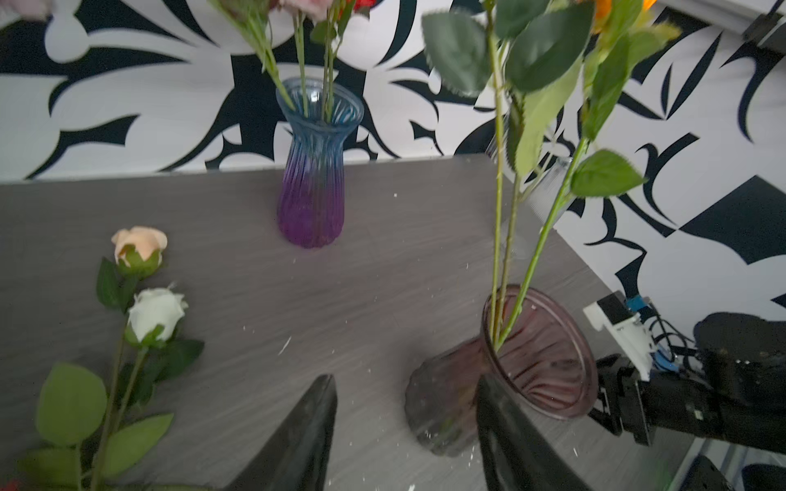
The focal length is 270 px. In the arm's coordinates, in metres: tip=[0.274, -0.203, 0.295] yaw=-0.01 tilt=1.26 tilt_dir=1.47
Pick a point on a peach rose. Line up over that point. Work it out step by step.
Peach rose: pixel (140, 242)
Spot straight below the gripper: (323, 482)
Error right in the image: about -0.270 m
Error up in the image: about 0.206 m
Image right, in the arm's axes = (cos(yaw), sin(yaw)) = (cos(-0.01), sin(-0.01)) = (1.000, -0.010)
Image up, in the arm's axes = (-sin(yaw), cos(yaw)) = (0.010, 1.000)
Move = error right * image right + error up * image up = -0.270 * (1.000, -0.010) + 0.206 * (0.010, 1.000) = (-0.268, 0.209) m
Goal = tip + move = (0.274, -0.203) + (-0.268, 0.209) = (0.006, 0.006) m
Length of the move = sqrt((-0.268)^2 + 0.209^2) = 0.340 m
Lined up to begin with (within 0.02 m)? 0.340 >= 0.02, so no
